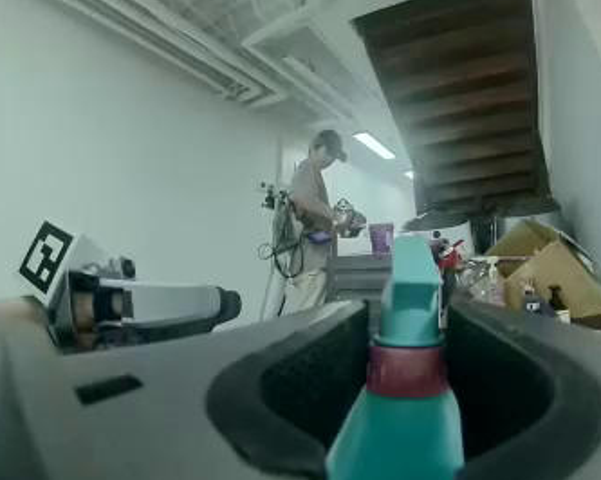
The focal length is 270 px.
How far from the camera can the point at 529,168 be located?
188.7 centimetres

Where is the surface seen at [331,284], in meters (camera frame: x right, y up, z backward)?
(0.142, -0.216, -1.369)

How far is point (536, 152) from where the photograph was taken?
1679 mm

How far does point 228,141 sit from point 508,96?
244.2 cm

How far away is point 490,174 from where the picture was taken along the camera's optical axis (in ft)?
7.06

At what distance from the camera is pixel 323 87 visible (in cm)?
226.3

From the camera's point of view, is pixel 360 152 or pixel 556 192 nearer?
pixel 556 192

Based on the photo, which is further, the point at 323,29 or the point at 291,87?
the point at 291,87

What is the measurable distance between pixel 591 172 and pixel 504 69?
3.274ft

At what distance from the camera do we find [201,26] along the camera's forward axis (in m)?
1.85

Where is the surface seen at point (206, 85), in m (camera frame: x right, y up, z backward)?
(-0.905, 1.274, -2.256)

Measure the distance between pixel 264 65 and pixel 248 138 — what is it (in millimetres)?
698

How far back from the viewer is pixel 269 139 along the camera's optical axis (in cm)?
279.9

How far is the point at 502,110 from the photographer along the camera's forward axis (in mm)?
1661

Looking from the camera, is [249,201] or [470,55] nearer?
[470,55]

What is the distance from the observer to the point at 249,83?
2.20 meters

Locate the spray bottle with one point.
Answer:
(394, 468)

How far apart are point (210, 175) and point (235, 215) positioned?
1.329 feet
